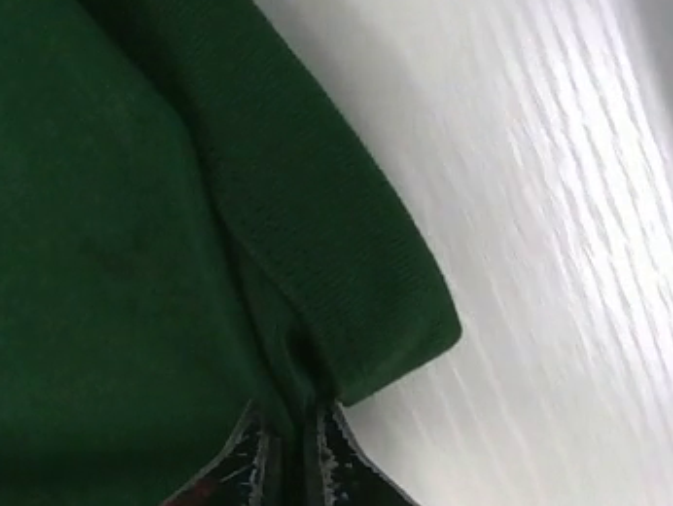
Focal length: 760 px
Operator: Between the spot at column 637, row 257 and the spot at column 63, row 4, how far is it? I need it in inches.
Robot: 4.3 inches.
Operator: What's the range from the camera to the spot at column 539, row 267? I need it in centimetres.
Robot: 14.1 centimetres.
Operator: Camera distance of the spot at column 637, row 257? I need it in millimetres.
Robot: 140 millimetres.
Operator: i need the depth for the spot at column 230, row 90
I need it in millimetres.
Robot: 132 millimetres.
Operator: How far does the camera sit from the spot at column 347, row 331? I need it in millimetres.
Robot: 140 millimetres.
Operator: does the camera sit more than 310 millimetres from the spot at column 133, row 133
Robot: No.
